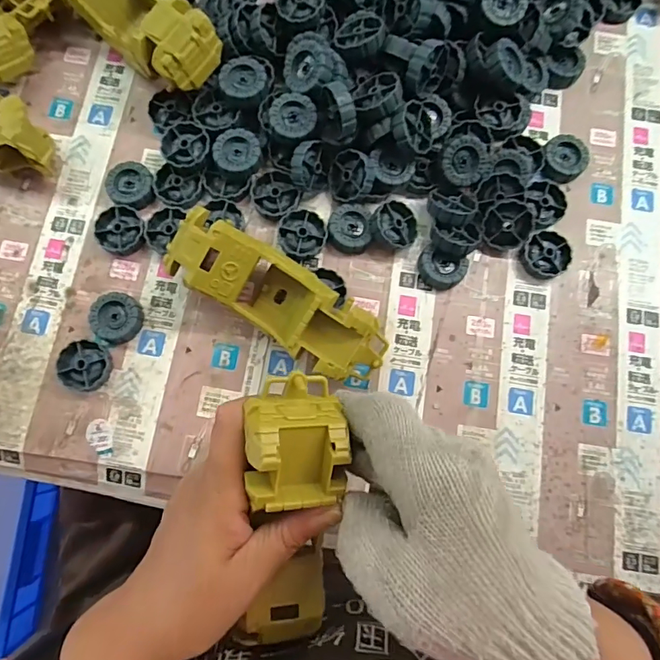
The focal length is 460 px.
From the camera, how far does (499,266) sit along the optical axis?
38.9cm

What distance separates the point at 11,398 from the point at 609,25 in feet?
2.03

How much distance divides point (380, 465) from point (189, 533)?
0.11 m

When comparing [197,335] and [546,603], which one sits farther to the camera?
[197,335]

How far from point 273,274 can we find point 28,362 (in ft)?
0.67

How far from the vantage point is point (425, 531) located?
0.20m

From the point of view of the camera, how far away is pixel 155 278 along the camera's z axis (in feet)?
1.22

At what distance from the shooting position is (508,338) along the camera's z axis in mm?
379

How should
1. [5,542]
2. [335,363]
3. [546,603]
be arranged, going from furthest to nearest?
1. [5,542]
2. [335,363]
3. [546,603]

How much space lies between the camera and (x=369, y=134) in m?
0.37

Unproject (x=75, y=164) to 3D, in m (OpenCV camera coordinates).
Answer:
(-0.218, -0.142, 0.394)

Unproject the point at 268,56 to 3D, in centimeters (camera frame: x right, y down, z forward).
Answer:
(-5.1, -22.7, 38.6)

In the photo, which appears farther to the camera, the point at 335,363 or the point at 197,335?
the point at 197,335

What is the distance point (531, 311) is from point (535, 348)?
0.102ft

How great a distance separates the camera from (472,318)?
0.38 m

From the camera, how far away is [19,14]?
15.16 inches

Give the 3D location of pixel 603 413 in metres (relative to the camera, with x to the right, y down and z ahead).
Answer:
(0.216, 0.066, 0.367)

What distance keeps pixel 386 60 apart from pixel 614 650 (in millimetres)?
414

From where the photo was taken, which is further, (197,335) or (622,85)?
(622,85)

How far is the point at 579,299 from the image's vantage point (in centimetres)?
38.8

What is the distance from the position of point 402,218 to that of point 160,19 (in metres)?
0.23

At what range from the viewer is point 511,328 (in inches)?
15.00

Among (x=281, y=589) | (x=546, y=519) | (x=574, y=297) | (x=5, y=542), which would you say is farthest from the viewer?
(x=5, y=542)
